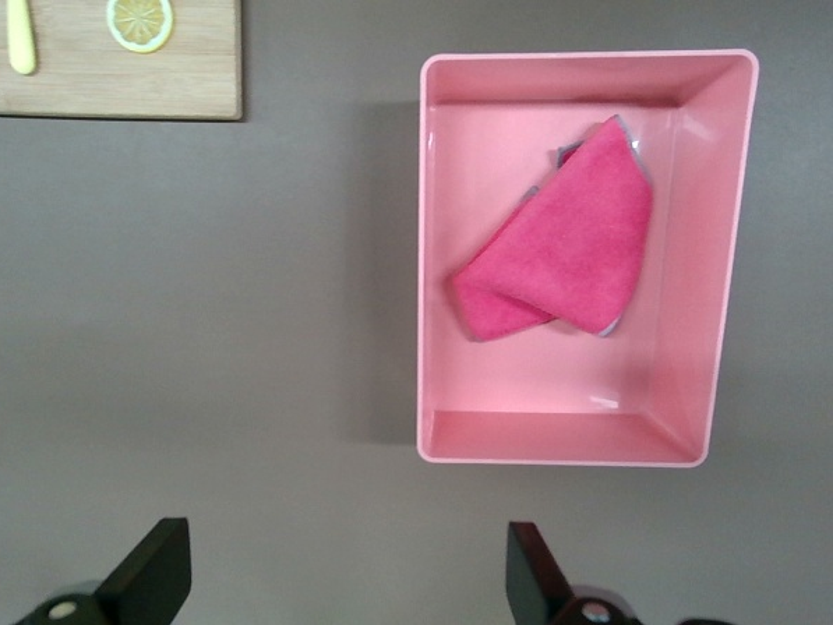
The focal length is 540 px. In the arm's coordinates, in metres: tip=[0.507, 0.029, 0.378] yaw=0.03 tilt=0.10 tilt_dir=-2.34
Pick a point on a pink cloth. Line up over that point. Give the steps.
Pink cloth: pixel (564, 258)
Where the gripper would land: (402, 326)
Offset right in the image ~ 0.149 m
Offset up in the image ~ 0.067 m
Image right, in the arm's axes = (cos(yaw), sin(yaw)) = (cos(0.03), sin(0.03)) = (1.000, 0.030)
Image up, in the arm's axes = (-sin(yaw), cos(yaw)) = (-0.030, 1.000)
Move = offset right * image right + offset up * image up = 0.149 * (1.000, 0.030) + 0.067 * (-0.030, 1.000) = (0.147, 0.071) m
Target = tip + move = (0.507, 0.029) + (0.147, 0.071) = (0.654, 0.100) m
Length of the move = sqrt(0.147**2 + 0.071**2) = 0.163 m
Lined up already (within 0.02 m)? 0.163 >= 0.02, so no
